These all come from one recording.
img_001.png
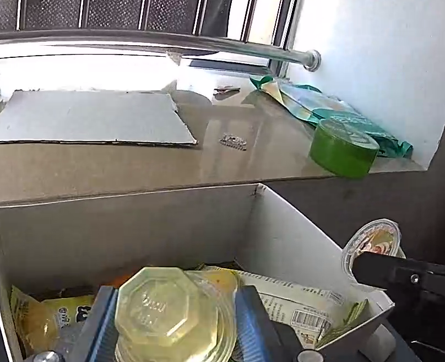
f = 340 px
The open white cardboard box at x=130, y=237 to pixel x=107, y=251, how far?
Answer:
0.028 m
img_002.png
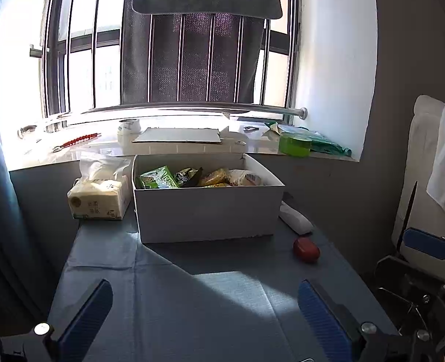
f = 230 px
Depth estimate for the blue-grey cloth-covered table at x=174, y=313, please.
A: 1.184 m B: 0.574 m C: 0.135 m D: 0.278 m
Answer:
D
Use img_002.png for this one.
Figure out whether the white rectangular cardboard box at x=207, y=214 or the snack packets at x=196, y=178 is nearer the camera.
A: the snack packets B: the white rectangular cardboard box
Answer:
B
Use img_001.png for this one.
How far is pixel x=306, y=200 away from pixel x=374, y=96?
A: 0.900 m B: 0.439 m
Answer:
B
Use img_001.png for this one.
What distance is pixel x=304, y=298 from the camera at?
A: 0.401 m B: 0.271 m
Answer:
B
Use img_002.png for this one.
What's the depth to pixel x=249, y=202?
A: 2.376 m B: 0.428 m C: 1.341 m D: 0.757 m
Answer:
B
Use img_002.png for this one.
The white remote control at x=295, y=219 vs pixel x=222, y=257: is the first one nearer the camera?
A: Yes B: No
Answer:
B
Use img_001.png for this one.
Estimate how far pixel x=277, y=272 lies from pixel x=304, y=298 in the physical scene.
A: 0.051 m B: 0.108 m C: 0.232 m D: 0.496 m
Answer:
B
